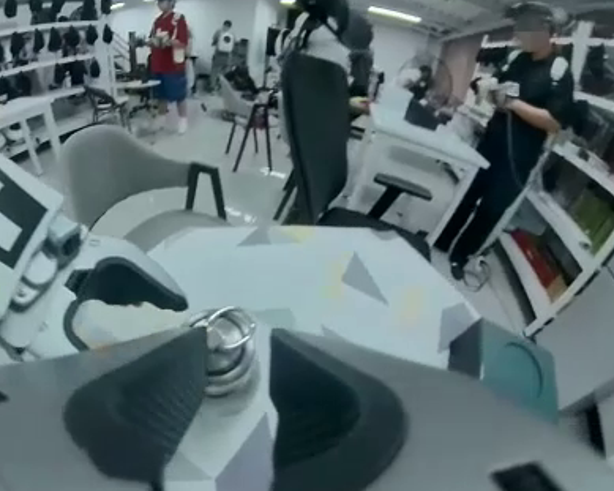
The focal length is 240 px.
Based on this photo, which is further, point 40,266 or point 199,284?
point 199,284

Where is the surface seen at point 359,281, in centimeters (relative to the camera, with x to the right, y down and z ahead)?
(8.4, 5.8, 39.1)

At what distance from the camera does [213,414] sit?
20.8cm

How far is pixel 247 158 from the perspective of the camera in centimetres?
225.2

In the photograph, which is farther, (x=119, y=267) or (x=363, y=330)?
(x=363, y=330)

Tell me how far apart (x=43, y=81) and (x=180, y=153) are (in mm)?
1798

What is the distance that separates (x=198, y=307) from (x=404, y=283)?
1.088ft

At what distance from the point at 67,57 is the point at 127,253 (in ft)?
10.457

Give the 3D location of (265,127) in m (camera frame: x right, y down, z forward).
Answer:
(-0.304, -0.964, 1.762)

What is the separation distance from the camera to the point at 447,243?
5.915 feet

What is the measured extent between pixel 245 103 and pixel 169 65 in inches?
48.60

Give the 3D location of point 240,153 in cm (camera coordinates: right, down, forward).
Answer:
(-55.3, -79.2, 188.7)

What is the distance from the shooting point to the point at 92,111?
6.290 ft

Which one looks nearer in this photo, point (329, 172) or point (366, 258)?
point (366, 258)

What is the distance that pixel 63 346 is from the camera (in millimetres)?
93

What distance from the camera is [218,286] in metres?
0.318

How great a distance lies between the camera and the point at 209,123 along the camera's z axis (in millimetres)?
2765

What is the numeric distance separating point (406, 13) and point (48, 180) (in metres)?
6.749

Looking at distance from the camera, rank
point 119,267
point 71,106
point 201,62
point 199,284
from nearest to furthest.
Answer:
1. point 119,267
2. point 199,284
3. point 71,106
4. point 201,62

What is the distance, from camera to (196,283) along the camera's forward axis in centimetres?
31.1

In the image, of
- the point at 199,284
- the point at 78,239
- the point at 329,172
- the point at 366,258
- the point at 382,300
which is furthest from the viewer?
the point at 329,172

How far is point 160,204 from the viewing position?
1.503 metres

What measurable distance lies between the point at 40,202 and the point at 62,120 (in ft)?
11.403
